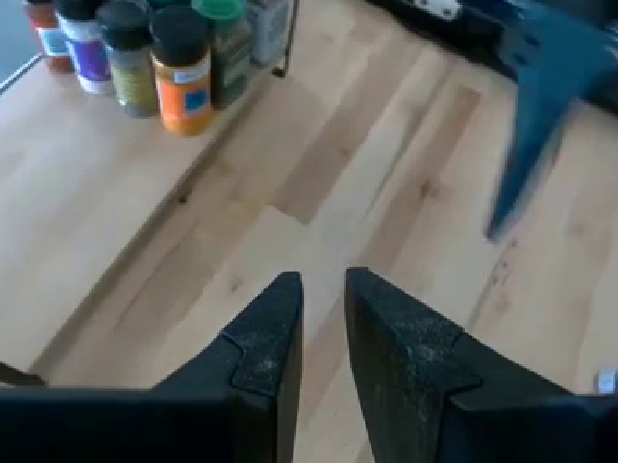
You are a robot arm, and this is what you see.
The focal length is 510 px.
Q: With a reach of 60 cm from the fingertips, would the gripper be unable to touch the purple label without moving the arm? Return a boolean.
A: false
Q: Say left or right: where is the gripper relative to the jar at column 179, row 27 in the picture?
A: right
Q: Would the fingertips overshoot the jar if the gripper advanced 20 cm? Return a boolean.
A: false
